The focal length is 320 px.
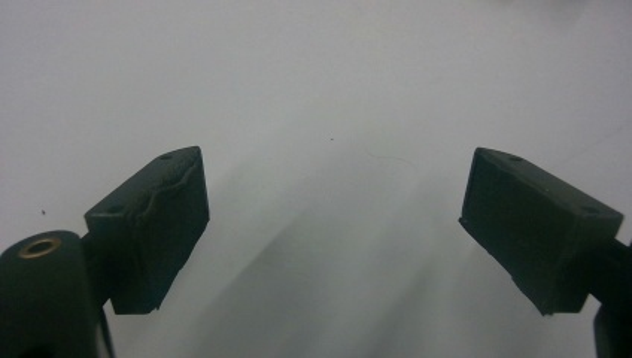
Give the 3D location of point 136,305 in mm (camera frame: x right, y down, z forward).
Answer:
(-38, 27, 69)

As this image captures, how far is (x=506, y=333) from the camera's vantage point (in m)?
0.100

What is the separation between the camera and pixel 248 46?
0.595ft

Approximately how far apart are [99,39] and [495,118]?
22.4 cm

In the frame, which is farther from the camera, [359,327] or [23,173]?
[23,173]

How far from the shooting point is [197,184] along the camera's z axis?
9.0cm

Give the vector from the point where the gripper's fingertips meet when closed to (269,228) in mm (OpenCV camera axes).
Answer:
(-23, 23, 15)

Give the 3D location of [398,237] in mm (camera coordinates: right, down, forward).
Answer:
(30, 21, 119)

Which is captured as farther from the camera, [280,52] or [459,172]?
[280,52]

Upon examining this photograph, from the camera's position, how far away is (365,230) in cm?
12.0

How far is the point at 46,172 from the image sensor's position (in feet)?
0.463

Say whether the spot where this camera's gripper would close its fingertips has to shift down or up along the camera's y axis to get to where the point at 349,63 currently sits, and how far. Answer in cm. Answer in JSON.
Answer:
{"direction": "up", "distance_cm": 5.6}

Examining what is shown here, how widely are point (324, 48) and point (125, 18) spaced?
0.130 meters

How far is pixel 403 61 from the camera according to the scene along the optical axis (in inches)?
6.65

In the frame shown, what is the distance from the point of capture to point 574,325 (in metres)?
0.101

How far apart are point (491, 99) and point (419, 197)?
67 mm

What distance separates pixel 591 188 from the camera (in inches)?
4.95

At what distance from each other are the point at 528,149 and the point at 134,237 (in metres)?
0.148

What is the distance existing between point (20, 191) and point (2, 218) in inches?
0.49

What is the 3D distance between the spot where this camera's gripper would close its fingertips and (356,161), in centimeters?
3.2

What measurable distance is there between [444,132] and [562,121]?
5.3cm

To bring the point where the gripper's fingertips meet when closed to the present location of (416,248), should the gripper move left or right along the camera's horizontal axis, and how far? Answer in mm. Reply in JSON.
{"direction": "right", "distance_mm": 31}

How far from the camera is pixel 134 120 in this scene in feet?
0.511

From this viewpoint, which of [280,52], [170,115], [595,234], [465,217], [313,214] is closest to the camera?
[595,234]

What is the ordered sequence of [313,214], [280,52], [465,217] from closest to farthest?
[465,217], [313,214], [280,52]

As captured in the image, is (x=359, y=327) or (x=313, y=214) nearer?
(x=359, y=327)

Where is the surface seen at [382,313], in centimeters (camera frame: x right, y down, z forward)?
(2.1, 4.4, 10.5)
